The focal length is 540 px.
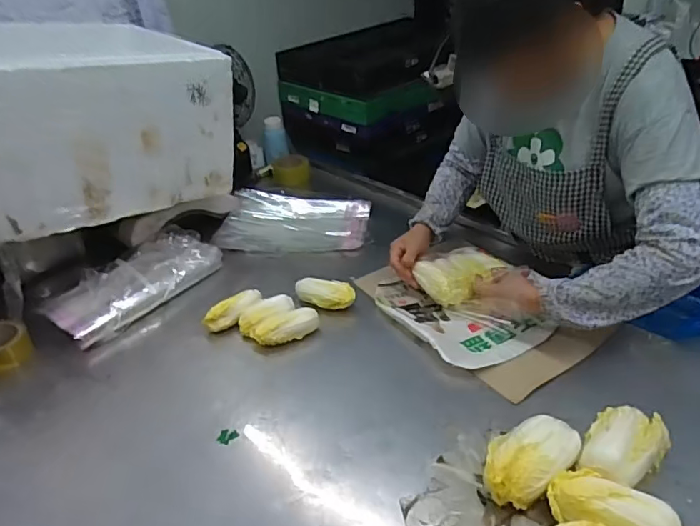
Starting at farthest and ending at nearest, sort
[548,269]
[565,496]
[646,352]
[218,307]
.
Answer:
[548,269] > [218,307] > [646,352] > [565,496]

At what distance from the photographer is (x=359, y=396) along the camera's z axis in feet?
2.857

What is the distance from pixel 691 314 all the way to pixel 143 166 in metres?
1.029

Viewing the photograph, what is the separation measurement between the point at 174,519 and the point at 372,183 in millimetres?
987

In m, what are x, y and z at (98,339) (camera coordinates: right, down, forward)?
(-0.460, 0.140, 0.993)

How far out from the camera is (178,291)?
1.110 m

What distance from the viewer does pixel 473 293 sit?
40.02 inches

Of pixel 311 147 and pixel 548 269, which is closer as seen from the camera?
pixel 548 269

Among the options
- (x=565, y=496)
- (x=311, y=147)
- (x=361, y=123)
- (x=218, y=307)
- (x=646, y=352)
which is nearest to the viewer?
(x=565, y=496)

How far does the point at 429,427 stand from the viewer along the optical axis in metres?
0.797

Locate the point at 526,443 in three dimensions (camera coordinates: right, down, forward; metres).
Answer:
(0.219, 0.225, 0.677)

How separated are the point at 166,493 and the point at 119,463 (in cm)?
11.3

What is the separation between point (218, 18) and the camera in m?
1.546

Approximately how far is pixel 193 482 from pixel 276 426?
0.140m

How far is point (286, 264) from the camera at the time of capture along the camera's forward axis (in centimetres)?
122.4

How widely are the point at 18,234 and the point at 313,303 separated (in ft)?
1.757

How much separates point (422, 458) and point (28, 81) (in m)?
0.805

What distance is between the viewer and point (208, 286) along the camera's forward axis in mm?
1152

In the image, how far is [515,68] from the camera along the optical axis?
92.1 centimetres

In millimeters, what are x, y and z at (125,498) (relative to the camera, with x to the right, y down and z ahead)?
(-307, 321, 742)

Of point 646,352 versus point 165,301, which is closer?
point 646,352

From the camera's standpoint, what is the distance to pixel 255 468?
29.57 inches

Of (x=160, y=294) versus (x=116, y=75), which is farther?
(x=160, y=294)
